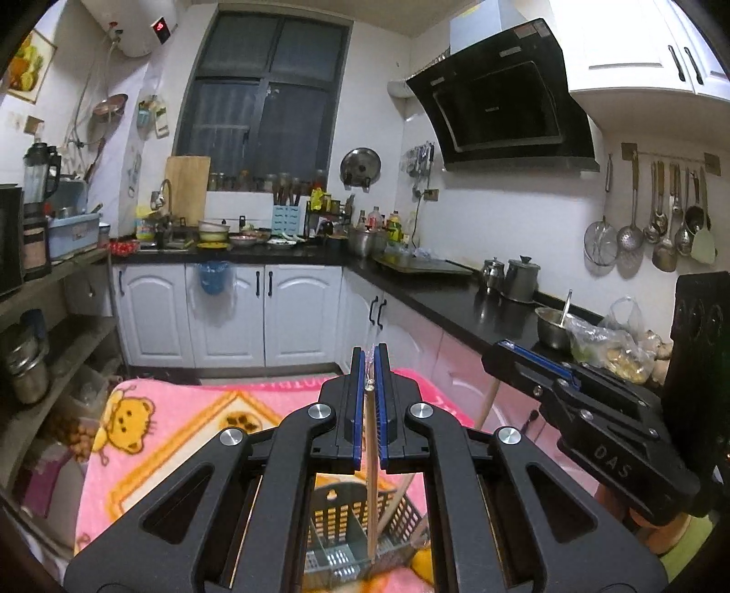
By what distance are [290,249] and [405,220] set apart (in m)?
0.841

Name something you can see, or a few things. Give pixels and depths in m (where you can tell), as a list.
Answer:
- pink cartoon-bear blanket [173,424]: 0.414 m
- single wooden chopstick [371,475]
- grey slotted utensil basket [402,515]: 0.256 m

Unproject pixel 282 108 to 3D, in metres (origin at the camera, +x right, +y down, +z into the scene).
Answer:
(-0.601, -1.332, 1.683)

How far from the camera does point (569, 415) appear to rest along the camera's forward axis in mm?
84

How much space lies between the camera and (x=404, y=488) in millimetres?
255

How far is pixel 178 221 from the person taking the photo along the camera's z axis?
146.2 centimetres

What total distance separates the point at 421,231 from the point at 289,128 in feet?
3.968

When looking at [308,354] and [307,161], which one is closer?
[308,354]

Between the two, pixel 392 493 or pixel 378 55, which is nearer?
pixel 392 493

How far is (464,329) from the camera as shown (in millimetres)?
661

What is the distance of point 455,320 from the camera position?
71.6cm

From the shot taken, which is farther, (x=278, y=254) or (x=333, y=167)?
(x=333, y=167)

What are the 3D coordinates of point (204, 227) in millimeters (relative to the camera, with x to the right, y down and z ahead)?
(-944, -371, 1433)

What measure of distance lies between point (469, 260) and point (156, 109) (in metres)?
2.150

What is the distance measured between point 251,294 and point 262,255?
207 mm

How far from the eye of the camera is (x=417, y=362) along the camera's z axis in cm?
88.5

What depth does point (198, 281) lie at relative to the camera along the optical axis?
1.198 meters

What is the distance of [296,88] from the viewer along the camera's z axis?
166.5 cm
